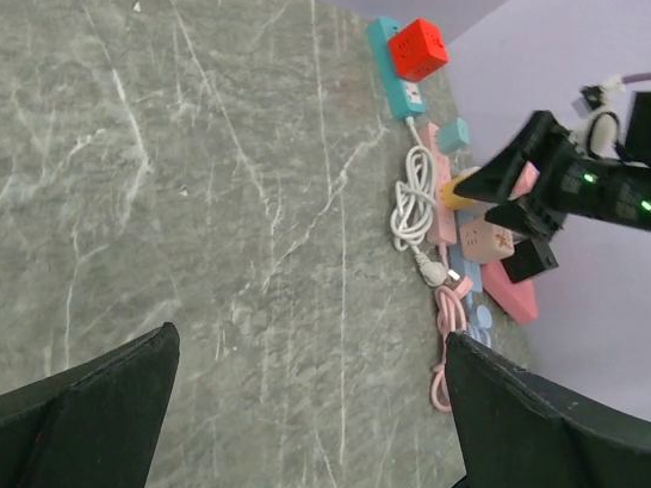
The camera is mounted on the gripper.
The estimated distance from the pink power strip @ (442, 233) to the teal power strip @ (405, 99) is 8 inches.
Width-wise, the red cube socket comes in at 3 inches.
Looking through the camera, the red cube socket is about 27 inches away.
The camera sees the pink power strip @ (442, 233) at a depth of 27 inches.
